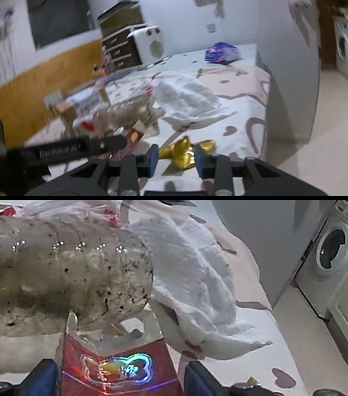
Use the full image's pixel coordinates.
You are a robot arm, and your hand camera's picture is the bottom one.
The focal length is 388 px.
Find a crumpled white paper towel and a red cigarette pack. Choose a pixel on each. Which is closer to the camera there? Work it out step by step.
Crumpled white paper towel: at (200, 274), depth ≈ 27.9 cm
Red cigarette pack: at (121, 391), depth ≈ 13.1 cm
Depths: 13.1 < 27.9
Closer to the camera: red cigarette pack
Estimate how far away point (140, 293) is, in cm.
23.2
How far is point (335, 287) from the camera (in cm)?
249.8
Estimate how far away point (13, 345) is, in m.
0.210
